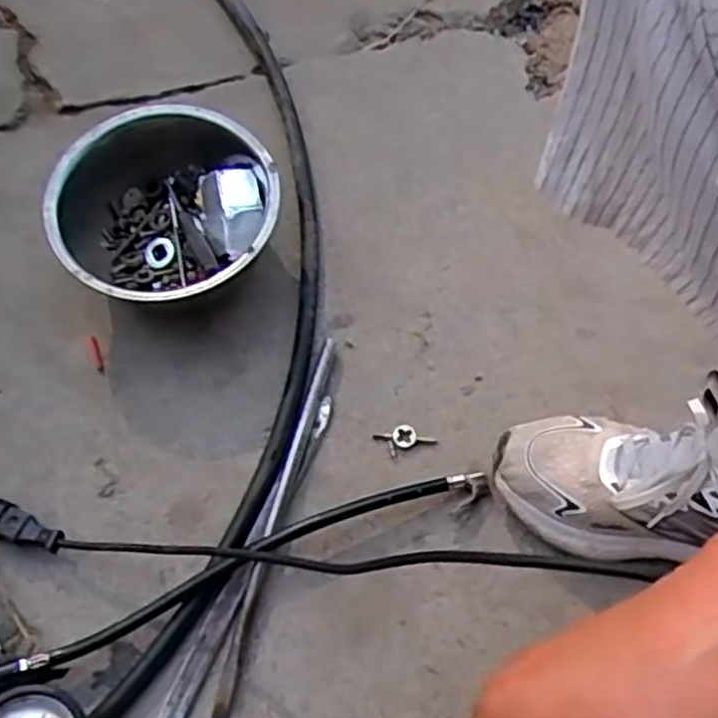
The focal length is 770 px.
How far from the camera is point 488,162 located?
0.717m

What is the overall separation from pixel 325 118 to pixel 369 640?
1.540 ft

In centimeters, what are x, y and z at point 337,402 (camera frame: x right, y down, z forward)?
(-1.7, 3.5, 62.5)

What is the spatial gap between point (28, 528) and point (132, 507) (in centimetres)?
7.4

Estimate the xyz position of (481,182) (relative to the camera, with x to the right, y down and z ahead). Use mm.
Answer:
(112, -162, 711)

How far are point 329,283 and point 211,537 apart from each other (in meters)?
0.237

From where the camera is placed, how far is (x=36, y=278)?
0.657m

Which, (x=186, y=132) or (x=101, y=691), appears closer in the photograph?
(x=101, y=691)

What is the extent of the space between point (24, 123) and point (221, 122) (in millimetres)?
225

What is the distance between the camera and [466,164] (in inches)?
28.09

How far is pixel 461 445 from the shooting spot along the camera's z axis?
0.612m

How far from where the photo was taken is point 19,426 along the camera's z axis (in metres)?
0.615

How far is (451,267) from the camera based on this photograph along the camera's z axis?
0.684 m

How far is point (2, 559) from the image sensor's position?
57.4cm

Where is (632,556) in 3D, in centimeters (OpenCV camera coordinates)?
(19.7, 14.3, 55.8)

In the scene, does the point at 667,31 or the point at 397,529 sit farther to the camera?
the point at 397,529

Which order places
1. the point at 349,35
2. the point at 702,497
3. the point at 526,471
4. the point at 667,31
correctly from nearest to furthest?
the point at 667,31 → the point at 702,497 → the point at 526,471 → the point at 349,35

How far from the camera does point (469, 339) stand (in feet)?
2.148

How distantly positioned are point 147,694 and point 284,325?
30.1cm

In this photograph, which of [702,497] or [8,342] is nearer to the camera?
[702,497]

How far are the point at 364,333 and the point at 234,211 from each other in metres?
0.147

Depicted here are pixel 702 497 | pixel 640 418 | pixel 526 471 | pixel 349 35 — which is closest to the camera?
pixel 702 497

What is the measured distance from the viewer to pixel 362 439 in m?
0.616
